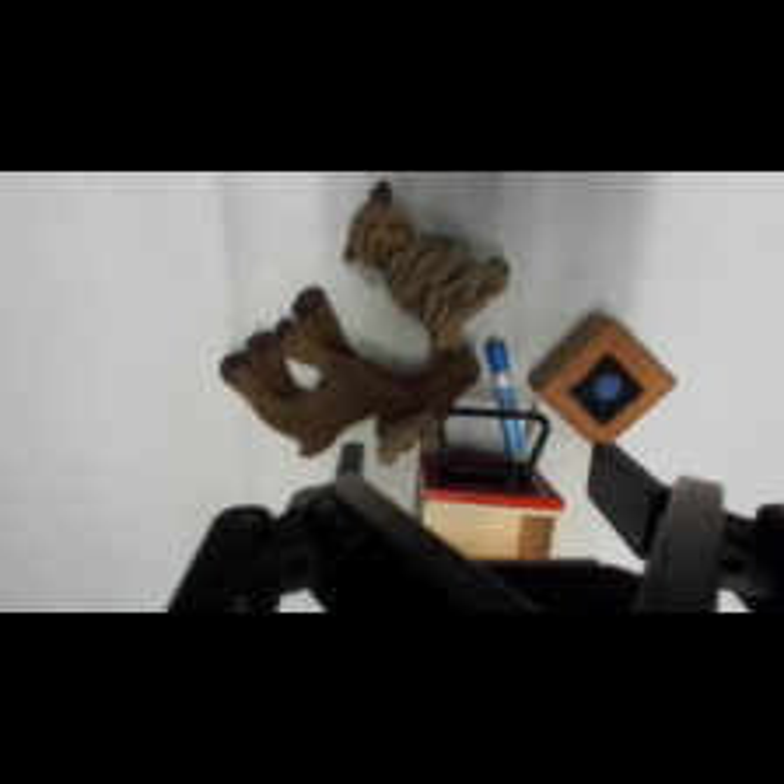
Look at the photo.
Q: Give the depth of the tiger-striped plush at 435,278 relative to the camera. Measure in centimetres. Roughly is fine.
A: 32
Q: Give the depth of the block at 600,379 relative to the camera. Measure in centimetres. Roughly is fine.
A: 37
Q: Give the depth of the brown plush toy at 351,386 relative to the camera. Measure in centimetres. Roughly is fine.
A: 36
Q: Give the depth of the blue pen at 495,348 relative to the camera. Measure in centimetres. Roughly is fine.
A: 39
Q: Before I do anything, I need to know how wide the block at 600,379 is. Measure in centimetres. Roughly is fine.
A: 9
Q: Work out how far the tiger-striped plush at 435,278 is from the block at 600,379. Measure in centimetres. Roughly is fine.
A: 17
